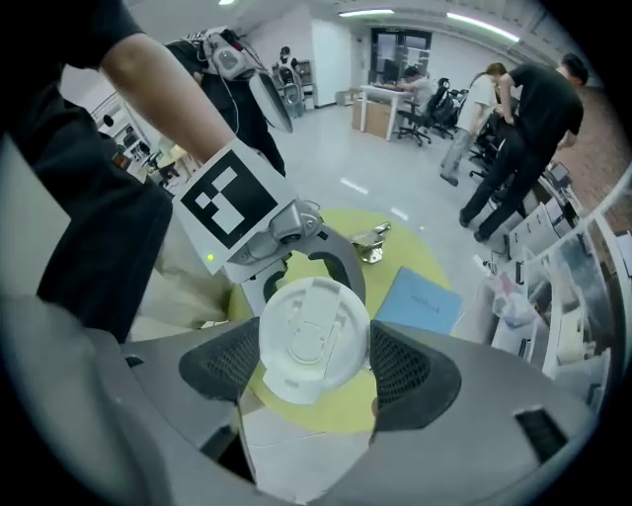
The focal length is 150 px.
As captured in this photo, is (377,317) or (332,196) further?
(332,196)

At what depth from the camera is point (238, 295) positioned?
305mm

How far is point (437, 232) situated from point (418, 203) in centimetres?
36.6

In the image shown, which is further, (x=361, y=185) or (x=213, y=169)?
(x=361, y=185)

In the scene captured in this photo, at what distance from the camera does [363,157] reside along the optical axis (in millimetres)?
1707

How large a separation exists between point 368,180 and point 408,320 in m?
1.58

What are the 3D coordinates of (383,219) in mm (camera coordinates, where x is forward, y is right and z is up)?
(382, 186, 83)

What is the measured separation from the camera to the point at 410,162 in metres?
1.62

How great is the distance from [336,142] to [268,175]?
2455 millimetres

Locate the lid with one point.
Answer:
[314, 332]

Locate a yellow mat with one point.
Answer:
[308,414]

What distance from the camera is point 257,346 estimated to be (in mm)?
104

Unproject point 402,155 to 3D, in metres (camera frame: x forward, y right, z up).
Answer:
(1.705, 1.212, 1.323)

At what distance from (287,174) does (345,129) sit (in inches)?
62.96

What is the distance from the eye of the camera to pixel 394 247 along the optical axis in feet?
1.11

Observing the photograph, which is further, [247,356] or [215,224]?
[215,224]

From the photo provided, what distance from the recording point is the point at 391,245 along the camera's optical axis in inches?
13.43

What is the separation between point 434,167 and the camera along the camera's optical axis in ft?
5.12

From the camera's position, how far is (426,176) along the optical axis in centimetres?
147.2
